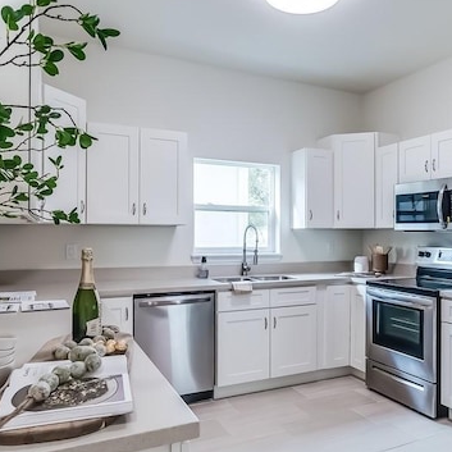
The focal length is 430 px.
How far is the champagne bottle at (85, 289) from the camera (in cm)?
142.4
